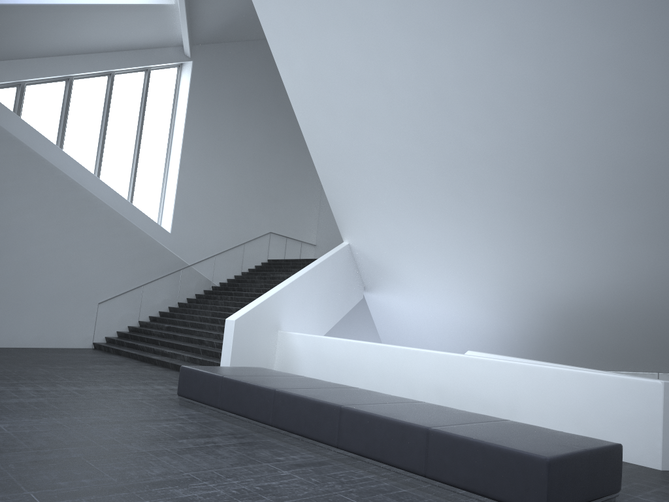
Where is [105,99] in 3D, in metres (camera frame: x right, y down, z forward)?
(-6.80, -4.49, 17.21)

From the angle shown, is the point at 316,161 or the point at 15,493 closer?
the point at 15,493

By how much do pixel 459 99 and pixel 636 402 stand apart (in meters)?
5.40

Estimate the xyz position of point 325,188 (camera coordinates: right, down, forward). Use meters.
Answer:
(-0.24, -1.68, 15.56)

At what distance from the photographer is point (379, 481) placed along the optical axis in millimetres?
5449

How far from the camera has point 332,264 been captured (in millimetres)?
15934

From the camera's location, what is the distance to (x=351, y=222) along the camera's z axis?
52.2 ft

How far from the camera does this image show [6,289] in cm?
1427

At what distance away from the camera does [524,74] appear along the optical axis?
8.56 m

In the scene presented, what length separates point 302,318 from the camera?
14334 mm

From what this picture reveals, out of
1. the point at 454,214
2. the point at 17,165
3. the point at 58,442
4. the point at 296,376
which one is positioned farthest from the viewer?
the point at 17,165

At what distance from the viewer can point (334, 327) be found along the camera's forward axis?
2444cm

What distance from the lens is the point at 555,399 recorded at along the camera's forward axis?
8.28 metres

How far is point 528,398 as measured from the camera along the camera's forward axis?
8585 millimetres

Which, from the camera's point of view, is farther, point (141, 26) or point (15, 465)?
point (141, 26)

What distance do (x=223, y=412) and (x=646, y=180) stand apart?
6789 mm

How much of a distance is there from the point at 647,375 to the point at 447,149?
5.98m

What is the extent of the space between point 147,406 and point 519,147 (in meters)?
7.09

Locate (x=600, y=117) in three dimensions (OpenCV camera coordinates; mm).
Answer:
(3758, -1877, 8179)

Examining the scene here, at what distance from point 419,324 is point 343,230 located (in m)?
3.73

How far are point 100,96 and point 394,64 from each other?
34.6 feet

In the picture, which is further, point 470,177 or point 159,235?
point 159,235

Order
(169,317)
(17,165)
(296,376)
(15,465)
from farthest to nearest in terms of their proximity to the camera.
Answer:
(169,317), (17,165), (296,376), (15,465)
